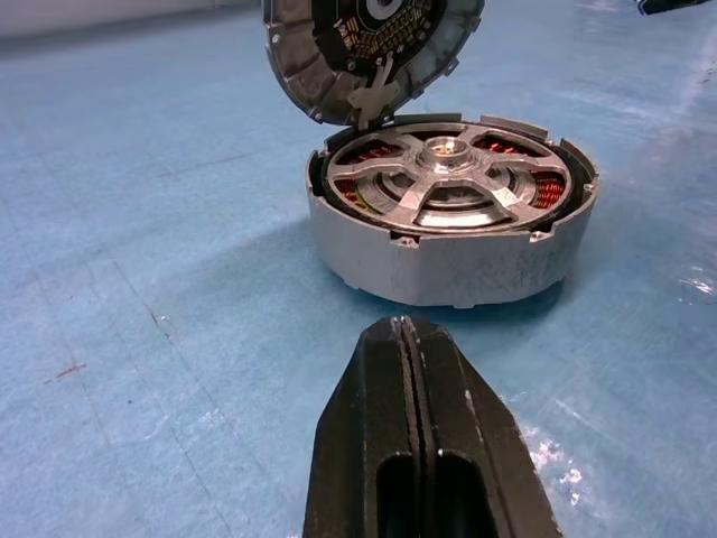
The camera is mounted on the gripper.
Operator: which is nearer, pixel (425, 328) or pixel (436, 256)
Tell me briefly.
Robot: Pixel (425, 328) sits closer.
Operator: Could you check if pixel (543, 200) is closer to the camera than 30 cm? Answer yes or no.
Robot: yes
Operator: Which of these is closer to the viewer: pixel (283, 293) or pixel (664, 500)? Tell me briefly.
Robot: Pixel (664, 500) sits closer.
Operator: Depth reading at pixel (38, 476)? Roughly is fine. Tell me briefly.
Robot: I'd say 10 cm.
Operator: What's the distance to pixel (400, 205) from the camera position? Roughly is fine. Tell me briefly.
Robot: I'd estimate 13 cm.
